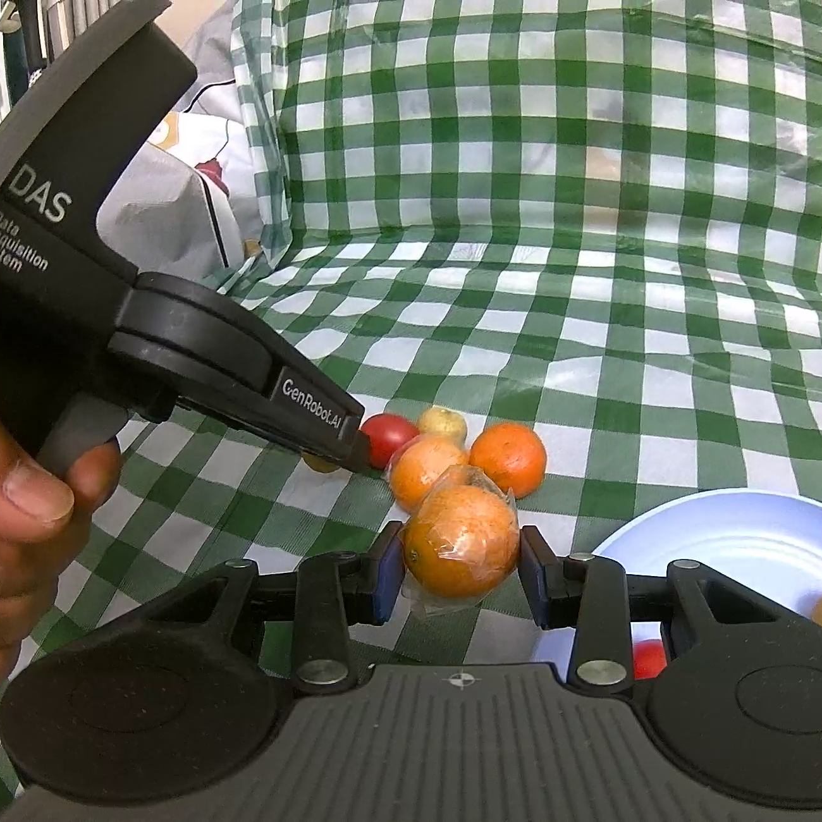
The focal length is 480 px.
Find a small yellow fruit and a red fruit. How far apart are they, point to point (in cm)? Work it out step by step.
Small yellow fruit: at (441, 420), depth ≈ 24.9 cm
Red fruit: at (388, 432), depth ≈ 24.4 cm
Gap across the image ≈ 2.8 cm
Depth gap = 24.9 − 24.4 = 0.5 cm
Distance = √(gap across the image² + depth gap²) = √(2.8² + 0.5²) = 2.8 cm
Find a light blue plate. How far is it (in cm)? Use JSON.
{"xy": [791, 549], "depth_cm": 17.7}
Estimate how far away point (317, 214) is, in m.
0.472
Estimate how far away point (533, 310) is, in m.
0.349
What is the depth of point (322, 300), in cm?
38.5
